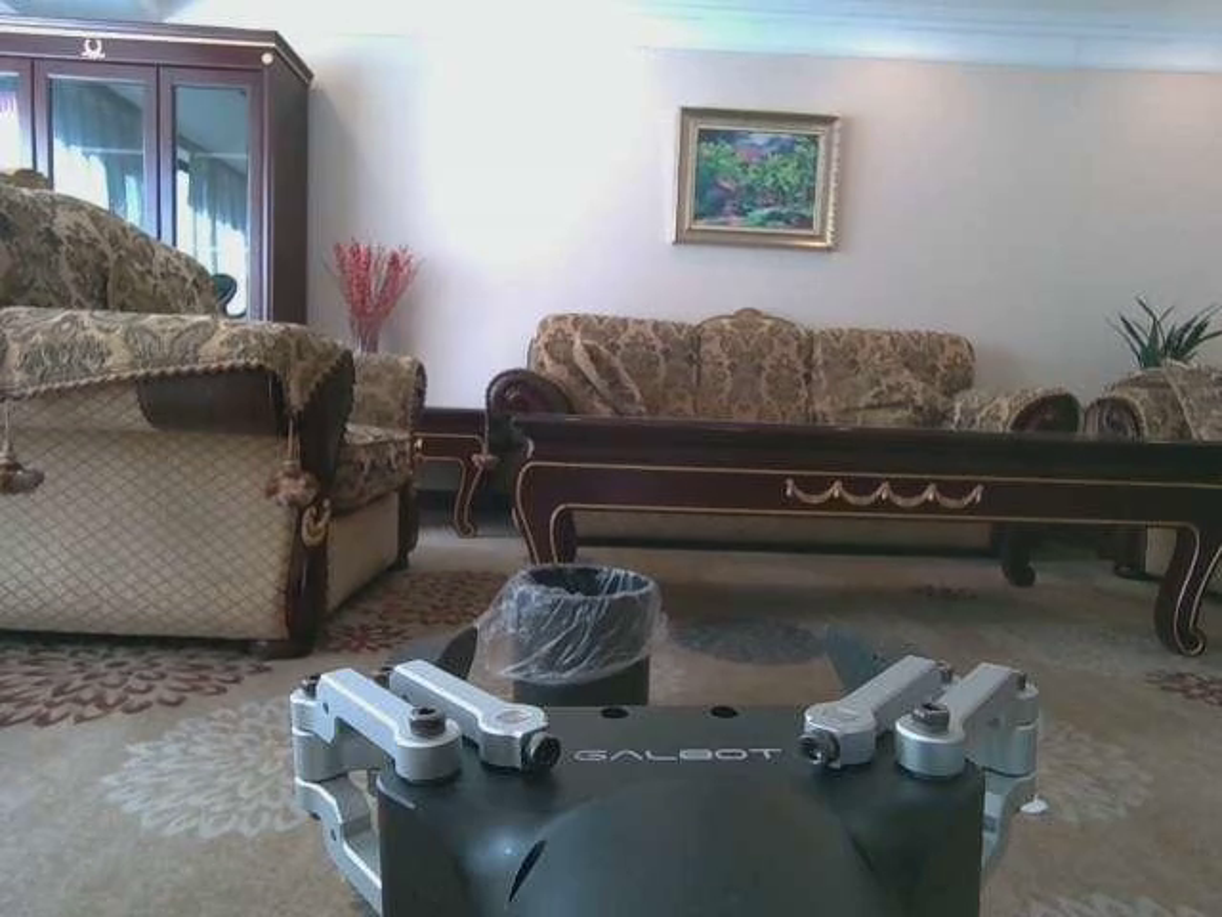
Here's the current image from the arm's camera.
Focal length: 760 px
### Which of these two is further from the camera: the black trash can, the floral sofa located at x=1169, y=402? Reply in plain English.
That would be the floral sofa.

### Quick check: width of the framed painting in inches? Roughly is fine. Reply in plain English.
Looks like 31 in.

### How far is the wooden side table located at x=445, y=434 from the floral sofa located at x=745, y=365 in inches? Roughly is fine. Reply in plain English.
My estimate is 55 in.

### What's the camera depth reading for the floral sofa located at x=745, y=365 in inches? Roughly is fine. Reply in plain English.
Maybe 136 in.

